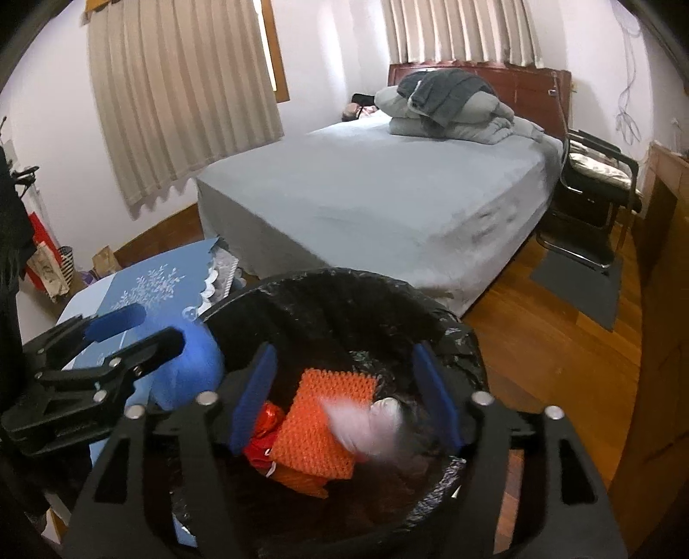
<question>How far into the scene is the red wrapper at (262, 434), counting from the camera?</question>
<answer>Roughly 293 millimeters from the viewpoint.</answer>
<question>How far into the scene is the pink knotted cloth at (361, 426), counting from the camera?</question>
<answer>Roughly 268 millimeters from the viewpoint.</answer>
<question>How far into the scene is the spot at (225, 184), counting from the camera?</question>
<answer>Roughly 1082 millimeters from the viewpoint.</answer>
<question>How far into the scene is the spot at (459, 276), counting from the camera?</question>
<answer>Roughly 596 millimeters from the viewpoint.</answer>
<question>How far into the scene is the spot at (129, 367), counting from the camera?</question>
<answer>Roughly 94 millimeters from the viewpoint.</answer>
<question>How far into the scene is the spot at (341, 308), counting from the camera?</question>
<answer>Roughly 338 millimeters from the viewpoint.</answer>
